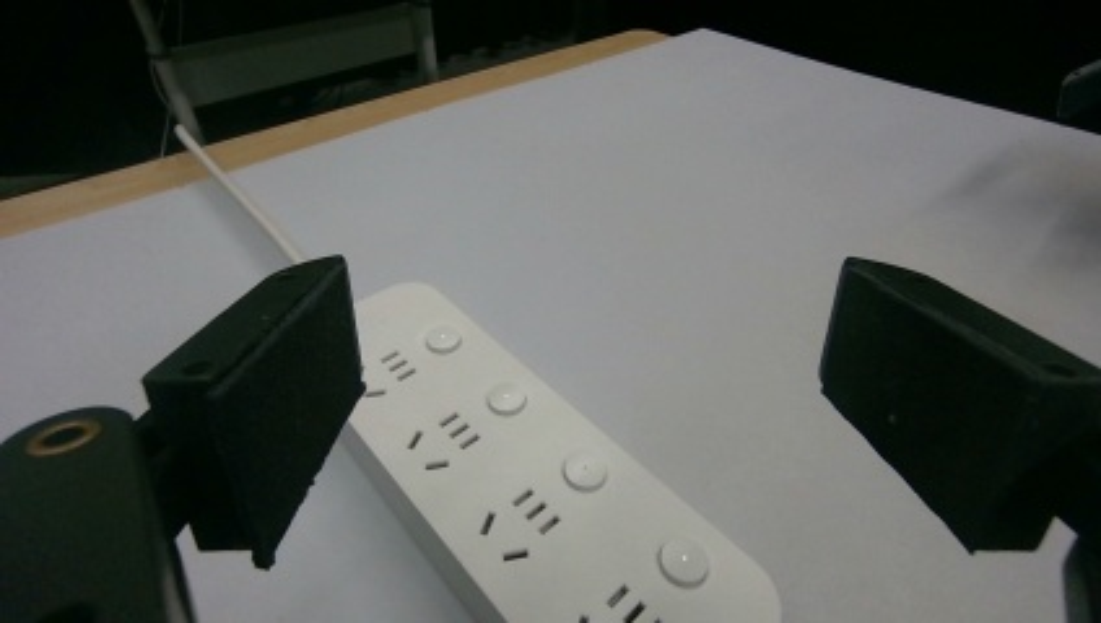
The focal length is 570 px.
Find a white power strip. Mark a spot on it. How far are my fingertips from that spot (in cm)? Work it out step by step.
Where the fingertips would meet: at (601, 321), depth ≈ 11.2 cm
White power strip: at (564, 541), depth ≈ 17.7 cm
Ahead = object depth − fingertip depth = 17.7 − 11.2 = 6.5 cm
Right of the fingertips ≈ -0.5 cm
Down from the fingertips ≈ 7.0 cm
Straight-line distance = √(ahead² + right² + down²) = √(6.5² + (-0.5)² + 7.0²) = 9.6 cm
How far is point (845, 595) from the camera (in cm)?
19.4
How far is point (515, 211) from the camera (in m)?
0.379
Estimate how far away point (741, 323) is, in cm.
29.8
